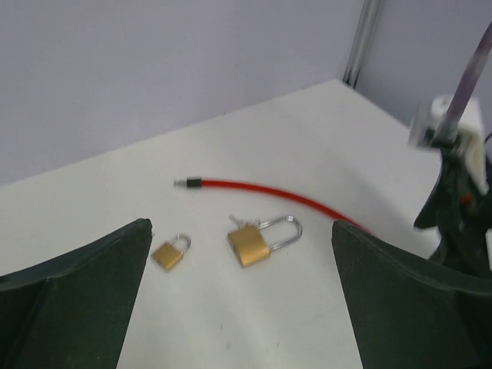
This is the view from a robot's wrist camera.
### How far forward, along the gripper's axis, is the small brass padlock at [248, 244] from the tips of the jaws? [cm]
around 13.7 centimeters

